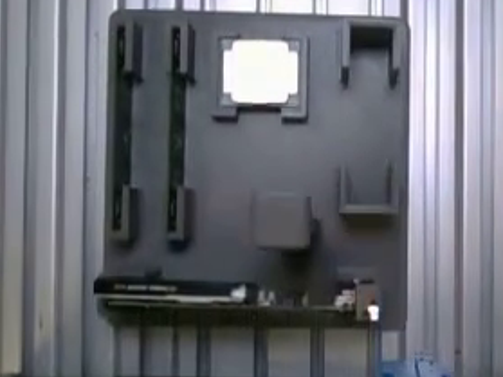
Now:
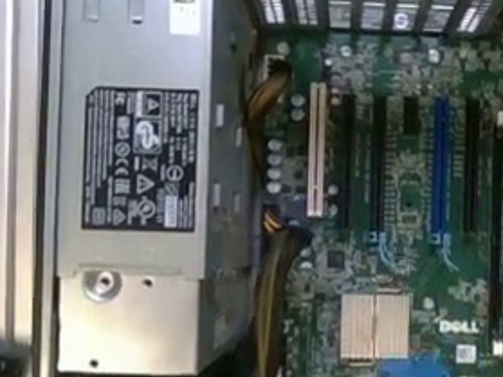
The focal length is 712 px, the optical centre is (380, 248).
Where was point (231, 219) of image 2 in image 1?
out of view
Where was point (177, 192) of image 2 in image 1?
out of view
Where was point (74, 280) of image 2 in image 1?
out of view
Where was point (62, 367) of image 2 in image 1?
out of view
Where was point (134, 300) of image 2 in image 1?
out of view
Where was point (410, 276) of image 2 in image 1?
out of view
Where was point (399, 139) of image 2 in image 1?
out of view
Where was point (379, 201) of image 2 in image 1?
out of view
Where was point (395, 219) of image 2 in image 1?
out of view
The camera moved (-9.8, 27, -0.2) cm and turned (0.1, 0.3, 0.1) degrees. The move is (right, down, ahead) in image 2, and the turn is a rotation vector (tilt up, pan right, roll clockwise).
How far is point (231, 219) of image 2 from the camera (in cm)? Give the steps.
Same point in image 1: out of view, so can't triangulate
Estimated depth ≈ 37.9 cm
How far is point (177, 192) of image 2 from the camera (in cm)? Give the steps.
Same point in image 1: out of view, so can't triangulate
Estimated depth ≈ 32.0 cm
